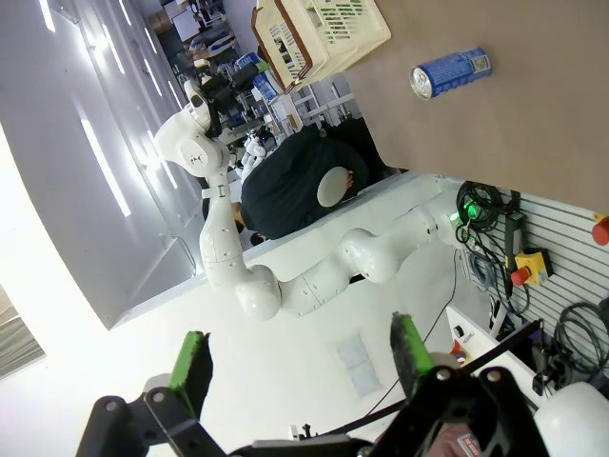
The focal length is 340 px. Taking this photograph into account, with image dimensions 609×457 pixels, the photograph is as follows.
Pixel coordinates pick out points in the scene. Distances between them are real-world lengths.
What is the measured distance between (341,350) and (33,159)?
2.39m

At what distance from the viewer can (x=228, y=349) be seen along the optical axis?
166.4cm

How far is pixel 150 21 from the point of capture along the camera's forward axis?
5.83 metres

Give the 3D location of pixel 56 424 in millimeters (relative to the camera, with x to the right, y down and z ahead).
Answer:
(-1859, 1398, 1797)

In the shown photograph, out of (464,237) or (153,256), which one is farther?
(153,256)

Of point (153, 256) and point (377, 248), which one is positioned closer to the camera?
point (377, 248)

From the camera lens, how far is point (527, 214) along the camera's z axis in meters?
0.71

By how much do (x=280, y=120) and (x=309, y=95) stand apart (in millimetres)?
1165

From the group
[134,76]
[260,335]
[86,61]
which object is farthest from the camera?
[134,76]

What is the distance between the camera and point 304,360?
1716mm

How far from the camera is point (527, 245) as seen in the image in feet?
2.45

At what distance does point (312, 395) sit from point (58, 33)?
471.0cm

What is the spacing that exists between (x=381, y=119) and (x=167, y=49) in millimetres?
7045

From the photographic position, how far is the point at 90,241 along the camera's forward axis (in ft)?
7.16

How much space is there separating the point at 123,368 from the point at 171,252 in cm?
197.9

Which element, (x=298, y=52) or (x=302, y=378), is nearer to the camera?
(x=298, y=52)

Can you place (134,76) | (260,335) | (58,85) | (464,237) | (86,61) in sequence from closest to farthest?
(464,237), (260,335), (58,85), (86,61), (134,76)

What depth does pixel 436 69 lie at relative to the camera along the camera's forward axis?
1.372ft

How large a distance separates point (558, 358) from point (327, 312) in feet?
3.71

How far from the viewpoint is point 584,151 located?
0.34 metres

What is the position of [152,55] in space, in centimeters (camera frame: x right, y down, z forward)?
(-304.0, -365.1, 570.2)

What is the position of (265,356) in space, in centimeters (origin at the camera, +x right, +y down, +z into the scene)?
(-20.4, 61.6, 169.0)

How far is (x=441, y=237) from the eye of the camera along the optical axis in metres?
0.95
